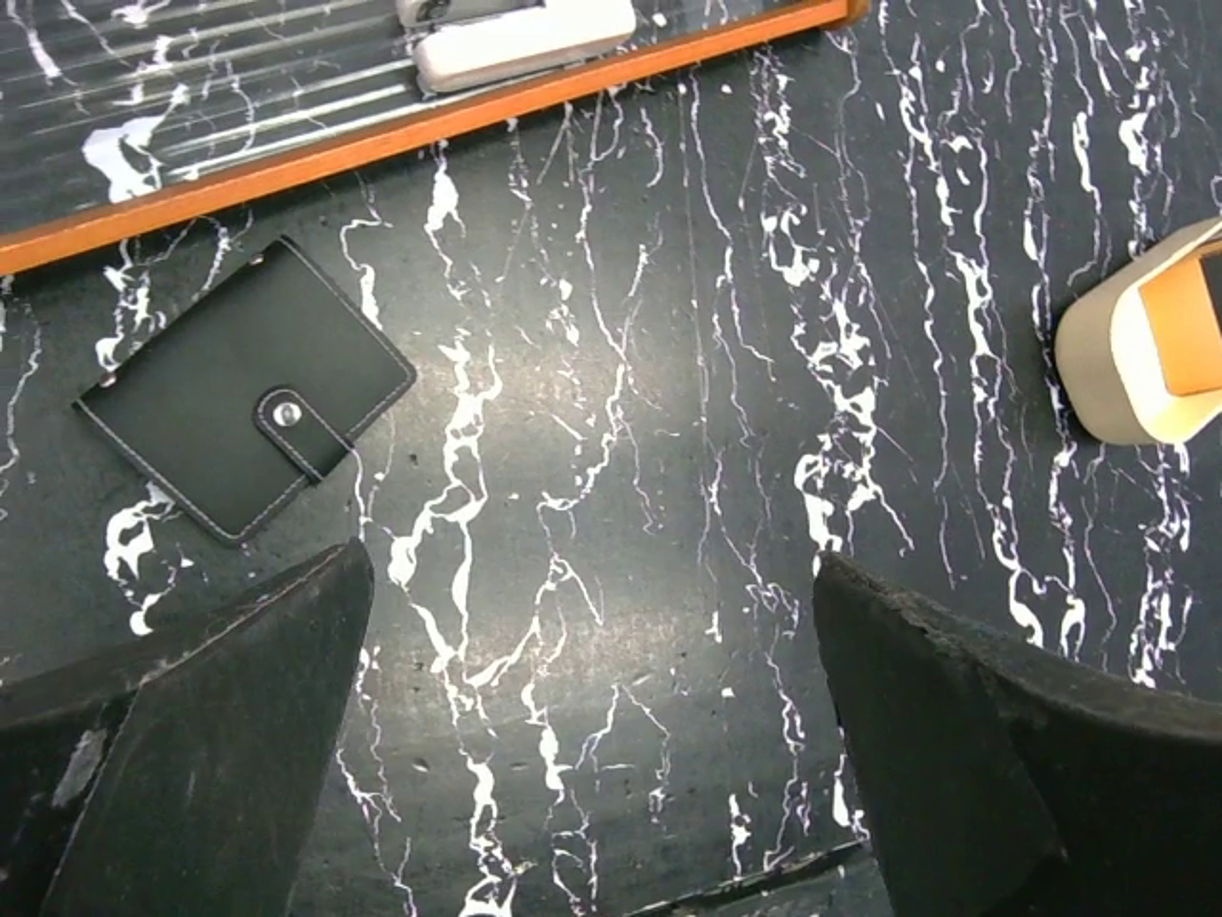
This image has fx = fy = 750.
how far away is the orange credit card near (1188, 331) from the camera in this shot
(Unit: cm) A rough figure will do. 49 cm
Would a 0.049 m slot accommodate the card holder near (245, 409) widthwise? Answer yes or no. no
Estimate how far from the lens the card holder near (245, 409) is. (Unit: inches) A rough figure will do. 11 in
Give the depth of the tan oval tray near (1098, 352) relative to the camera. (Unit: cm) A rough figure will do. 44 cm
